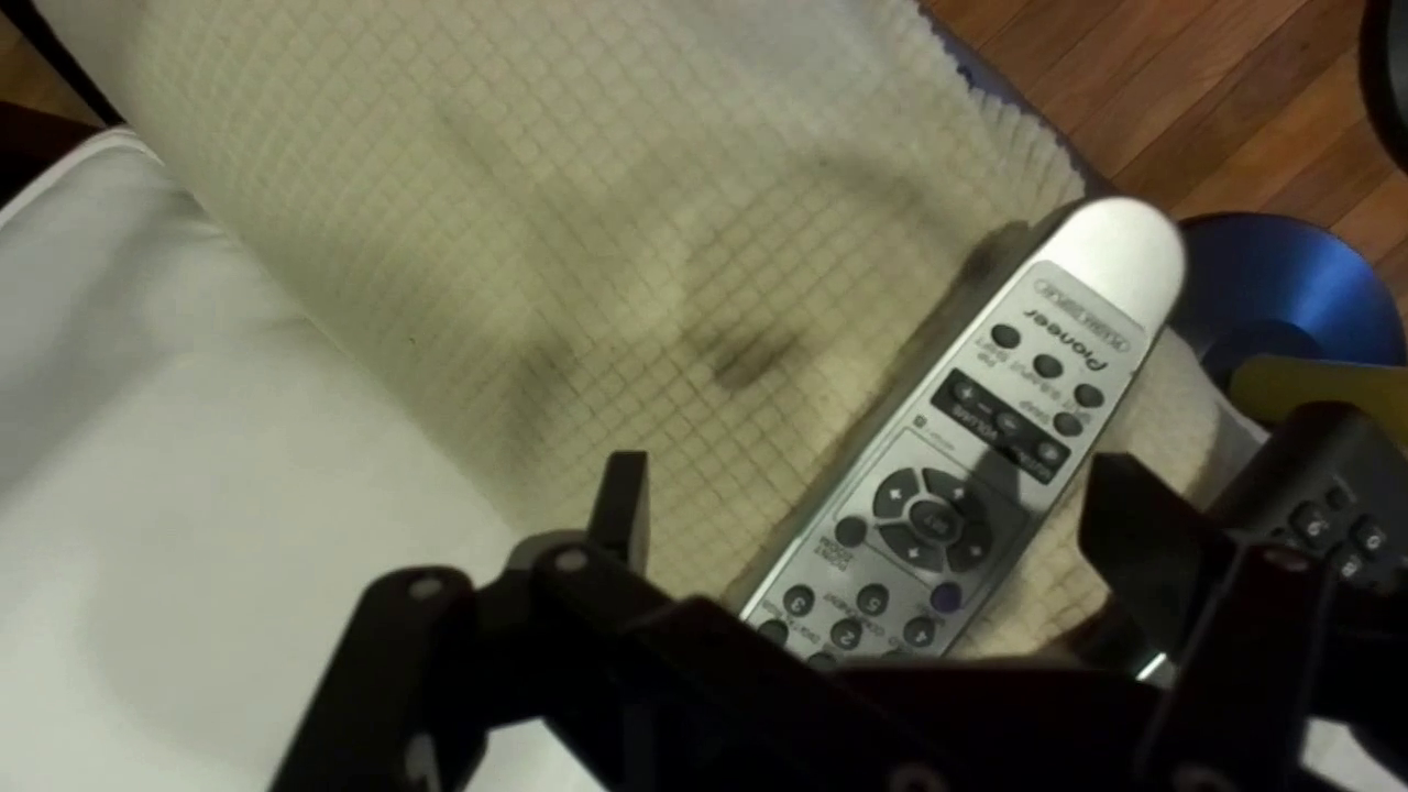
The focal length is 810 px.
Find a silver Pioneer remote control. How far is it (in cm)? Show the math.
Position in the image: (967, 462)
Edge pixels: (912, 385), (1056, 502)
Apparent size = √((1056 − 912)² + (502 − 385)²) = 186 px
Physical size ≈ 4.3 cm
Depth = focal length × physical size / apparent size = 810 × 4.3 / 186 = 18.7 cm
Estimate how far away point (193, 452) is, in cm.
40.2
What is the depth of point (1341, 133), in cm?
82.7
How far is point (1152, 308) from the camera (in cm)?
18.7
